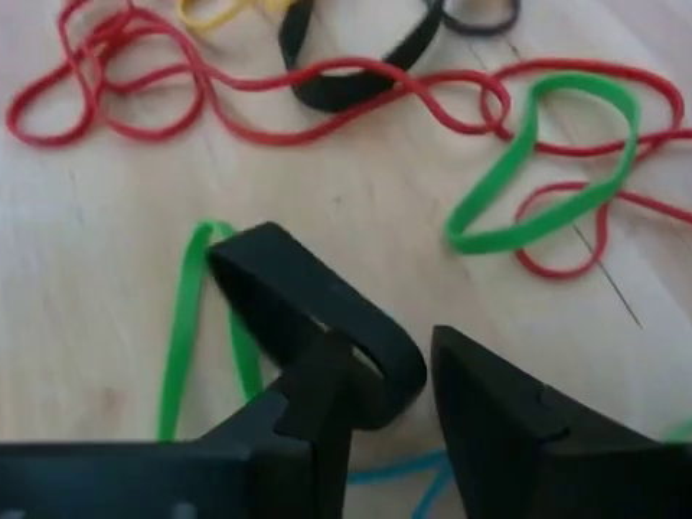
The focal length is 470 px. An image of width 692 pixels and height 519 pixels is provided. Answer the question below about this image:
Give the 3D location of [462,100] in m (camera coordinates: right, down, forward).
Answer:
(0.036, -0.050, 0.146)

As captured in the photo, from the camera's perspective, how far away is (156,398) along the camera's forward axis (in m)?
0.118

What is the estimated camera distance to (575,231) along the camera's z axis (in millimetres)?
125

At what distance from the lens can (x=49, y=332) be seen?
0.421 feet

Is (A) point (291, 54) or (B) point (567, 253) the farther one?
(A) point (291, 54)

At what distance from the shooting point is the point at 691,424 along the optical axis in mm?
103

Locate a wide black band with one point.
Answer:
(304, 294)

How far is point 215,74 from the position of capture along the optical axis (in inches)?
5.88

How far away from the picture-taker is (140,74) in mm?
165

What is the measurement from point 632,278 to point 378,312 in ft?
0.227

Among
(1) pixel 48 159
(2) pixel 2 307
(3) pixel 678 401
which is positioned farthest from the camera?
(1) pixel 48 159

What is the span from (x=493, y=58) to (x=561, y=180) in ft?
0.164

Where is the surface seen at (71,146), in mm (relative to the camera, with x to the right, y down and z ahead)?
(-91, -37, 155)

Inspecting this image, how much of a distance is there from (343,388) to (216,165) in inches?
3.64

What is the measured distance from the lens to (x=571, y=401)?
69mm

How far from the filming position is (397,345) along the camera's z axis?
0.316 feet

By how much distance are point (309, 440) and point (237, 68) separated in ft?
0.459
